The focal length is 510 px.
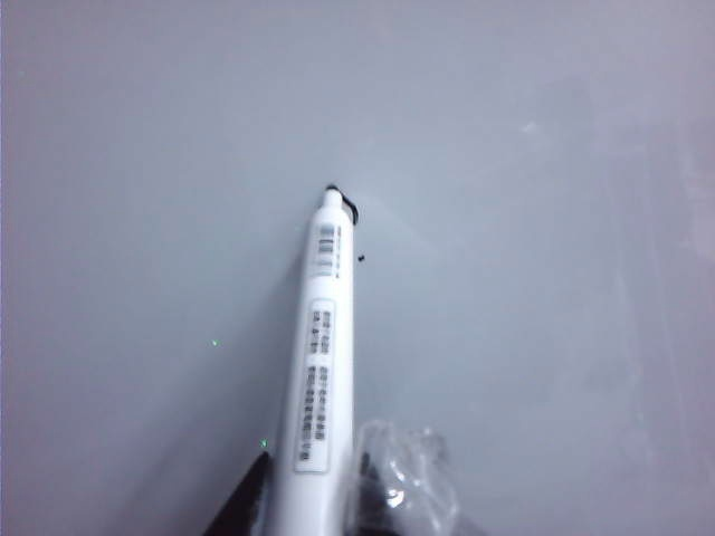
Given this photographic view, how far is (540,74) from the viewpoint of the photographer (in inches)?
6.91

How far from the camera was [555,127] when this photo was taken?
173 millimetres

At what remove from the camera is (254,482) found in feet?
0.29

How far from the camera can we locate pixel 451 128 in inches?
6.90
